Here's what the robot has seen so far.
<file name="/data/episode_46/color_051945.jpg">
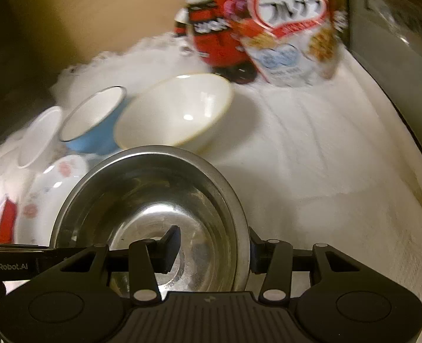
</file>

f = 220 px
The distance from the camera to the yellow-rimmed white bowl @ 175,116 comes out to 13 in.
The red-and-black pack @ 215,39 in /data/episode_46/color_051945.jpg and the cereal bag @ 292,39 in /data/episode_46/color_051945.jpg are 4 in apart.
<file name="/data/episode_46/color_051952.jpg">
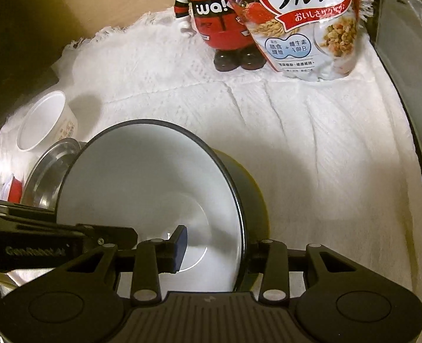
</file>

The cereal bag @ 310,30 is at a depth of 8 in.
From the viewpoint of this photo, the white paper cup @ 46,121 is 15 in away.
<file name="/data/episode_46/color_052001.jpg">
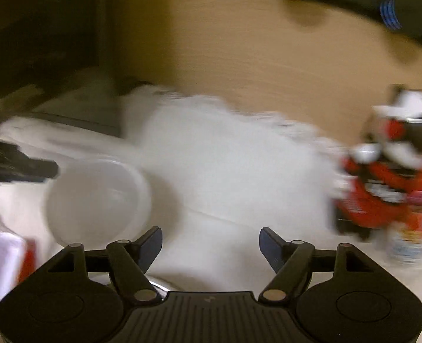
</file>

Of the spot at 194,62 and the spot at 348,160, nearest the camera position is the spot at 348,160.
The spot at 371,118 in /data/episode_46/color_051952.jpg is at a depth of 8 in.
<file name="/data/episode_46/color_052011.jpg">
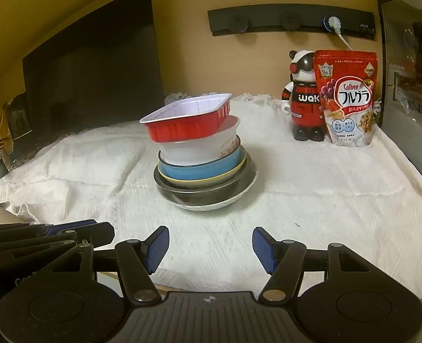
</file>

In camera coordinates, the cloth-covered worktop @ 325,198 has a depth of 14 in.
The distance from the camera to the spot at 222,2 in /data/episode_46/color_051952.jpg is 9 in.
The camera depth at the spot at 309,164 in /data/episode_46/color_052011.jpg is 17 in.
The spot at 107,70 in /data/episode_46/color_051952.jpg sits 16 in from the camera.
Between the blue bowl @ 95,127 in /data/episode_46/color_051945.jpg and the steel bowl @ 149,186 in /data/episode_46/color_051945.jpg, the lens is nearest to the steel bowl.
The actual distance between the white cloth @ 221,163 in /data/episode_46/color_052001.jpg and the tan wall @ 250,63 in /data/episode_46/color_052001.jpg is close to 7 in.
